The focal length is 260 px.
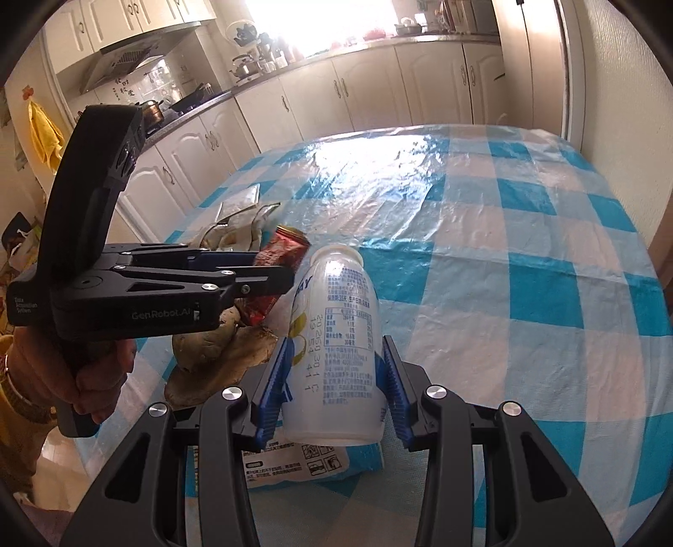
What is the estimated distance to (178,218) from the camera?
132.5 cm

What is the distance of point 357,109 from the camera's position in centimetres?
143.8

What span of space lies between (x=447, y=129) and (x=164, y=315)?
0.41m

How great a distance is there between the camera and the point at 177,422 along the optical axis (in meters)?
0.06

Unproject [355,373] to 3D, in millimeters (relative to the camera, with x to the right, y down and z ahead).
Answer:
(6, 33, 87)

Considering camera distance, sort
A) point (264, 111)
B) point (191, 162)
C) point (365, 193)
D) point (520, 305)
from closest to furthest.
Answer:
1. point (520, 305)
2. point (365, 193)
3. point (191, 162)
4. point (264, 111)

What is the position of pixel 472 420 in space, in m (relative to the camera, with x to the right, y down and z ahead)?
(0.041, 0.043, 0.064)

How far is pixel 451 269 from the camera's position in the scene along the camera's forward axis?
0.527ft

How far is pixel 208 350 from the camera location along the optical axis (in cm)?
12.9

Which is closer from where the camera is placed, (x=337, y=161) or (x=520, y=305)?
(x=520, y=305)

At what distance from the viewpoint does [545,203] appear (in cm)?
17.5

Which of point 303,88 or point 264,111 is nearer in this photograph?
point 303,88

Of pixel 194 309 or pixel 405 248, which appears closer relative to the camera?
pixel 194 309

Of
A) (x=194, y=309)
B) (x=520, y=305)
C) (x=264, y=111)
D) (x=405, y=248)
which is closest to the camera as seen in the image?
(x=194, y=309)

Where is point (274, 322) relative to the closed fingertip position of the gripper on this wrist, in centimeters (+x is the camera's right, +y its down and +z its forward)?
(-4.4, -0.7, 4.3)

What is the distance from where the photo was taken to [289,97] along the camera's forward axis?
1468 mm

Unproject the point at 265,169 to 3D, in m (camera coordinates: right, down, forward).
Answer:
(-0.120, -0.181, 0.392)

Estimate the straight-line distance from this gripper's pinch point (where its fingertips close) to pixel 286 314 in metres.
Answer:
0.06

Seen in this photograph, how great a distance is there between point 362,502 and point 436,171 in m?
0.29

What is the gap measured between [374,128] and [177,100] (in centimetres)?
170.6

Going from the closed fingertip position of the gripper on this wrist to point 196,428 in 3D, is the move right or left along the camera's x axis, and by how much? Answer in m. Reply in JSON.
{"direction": "left", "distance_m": 0.043}

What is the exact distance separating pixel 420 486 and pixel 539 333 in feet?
0.34

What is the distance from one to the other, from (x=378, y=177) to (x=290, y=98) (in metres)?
1.71

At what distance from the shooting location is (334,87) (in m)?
1.35

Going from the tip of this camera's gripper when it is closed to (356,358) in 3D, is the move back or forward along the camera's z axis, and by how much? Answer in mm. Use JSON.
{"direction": "back", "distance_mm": 39}

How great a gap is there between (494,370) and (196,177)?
1.76 m

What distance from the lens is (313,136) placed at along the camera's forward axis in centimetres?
169.2
